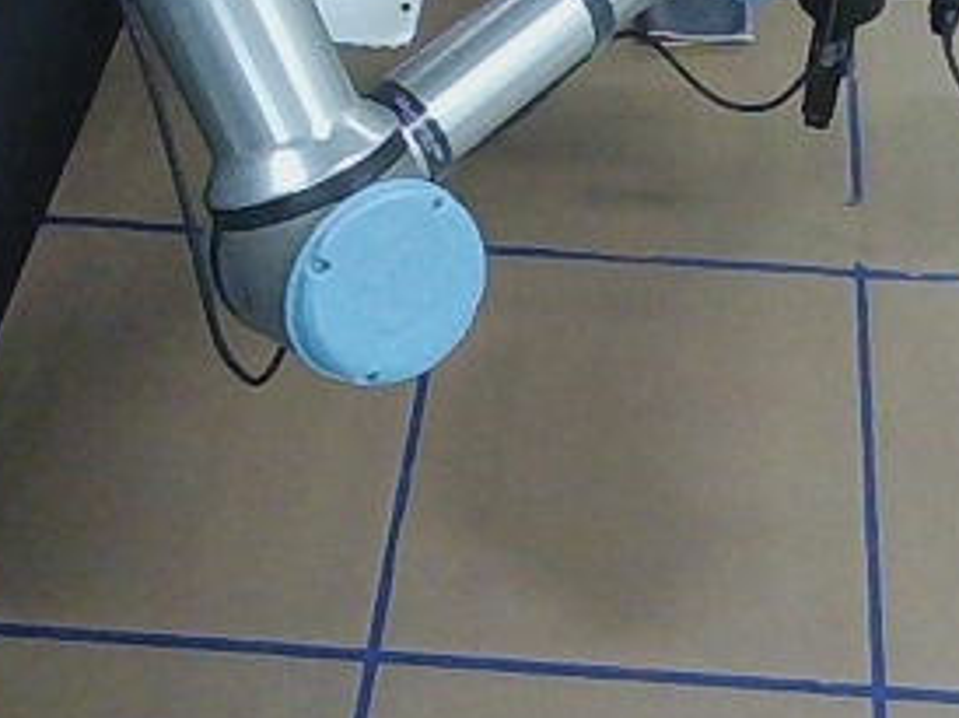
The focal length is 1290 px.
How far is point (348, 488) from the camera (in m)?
1.110
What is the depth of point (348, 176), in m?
0.677
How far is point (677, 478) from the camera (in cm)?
111.4
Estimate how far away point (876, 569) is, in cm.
106.1
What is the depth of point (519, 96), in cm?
91.0
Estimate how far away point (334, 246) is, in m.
0.667
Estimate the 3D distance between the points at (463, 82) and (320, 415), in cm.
39.9
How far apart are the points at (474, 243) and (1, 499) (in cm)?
61.4
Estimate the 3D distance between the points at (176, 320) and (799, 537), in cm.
60.4
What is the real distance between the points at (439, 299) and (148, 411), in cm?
54.4
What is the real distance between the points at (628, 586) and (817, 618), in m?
0.154
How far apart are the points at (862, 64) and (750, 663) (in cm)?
67.7
